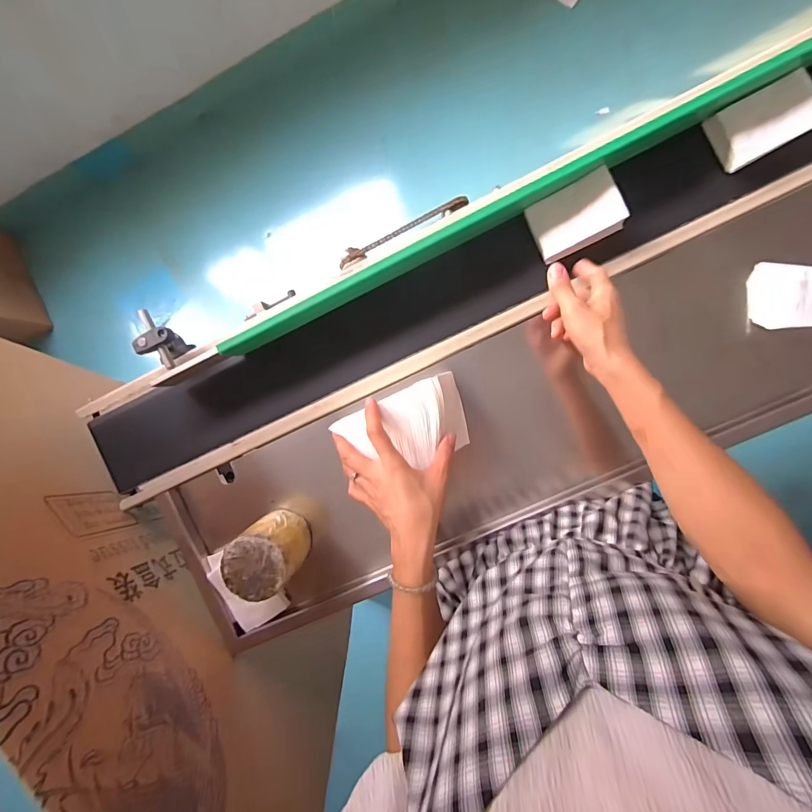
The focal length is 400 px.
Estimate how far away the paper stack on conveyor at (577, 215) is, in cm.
49.0
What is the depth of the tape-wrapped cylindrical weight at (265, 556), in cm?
50.6
